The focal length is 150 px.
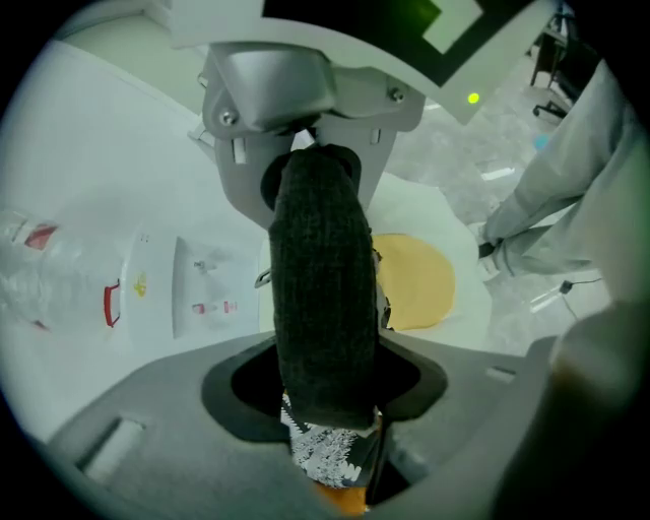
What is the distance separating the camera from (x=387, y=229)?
1.981 feet

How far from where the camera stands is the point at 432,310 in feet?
1.537

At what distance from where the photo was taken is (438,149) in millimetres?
698

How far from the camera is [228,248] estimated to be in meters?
0.437

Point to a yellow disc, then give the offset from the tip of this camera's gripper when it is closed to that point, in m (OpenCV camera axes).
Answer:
(416,279), offset (0.329, 0.021, 0.405)

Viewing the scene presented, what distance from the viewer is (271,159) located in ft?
0.230

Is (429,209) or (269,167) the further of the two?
(429,209)

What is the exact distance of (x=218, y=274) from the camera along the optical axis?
39.2cm

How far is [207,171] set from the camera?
0.659 m

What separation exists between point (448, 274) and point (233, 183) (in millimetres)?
667

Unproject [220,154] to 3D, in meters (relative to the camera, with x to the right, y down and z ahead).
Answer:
(-0.052, -0.052, 0.058)

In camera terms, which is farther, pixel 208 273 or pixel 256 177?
pixel 208 273

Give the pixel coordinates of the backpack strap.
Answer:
[319, 305]

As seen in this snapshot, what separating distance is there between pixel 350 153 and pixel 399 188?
58.4cm

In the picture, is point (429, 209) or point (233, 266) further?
point (429, 209)

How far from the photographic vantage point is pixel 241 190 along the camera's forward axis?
79 mm

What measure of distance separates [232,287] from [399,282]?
22.74 inches

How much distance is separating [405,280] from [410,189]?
0.367 m

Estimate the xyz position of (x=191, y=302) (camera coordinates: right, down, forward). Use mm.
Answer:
(-324, 103, 294)
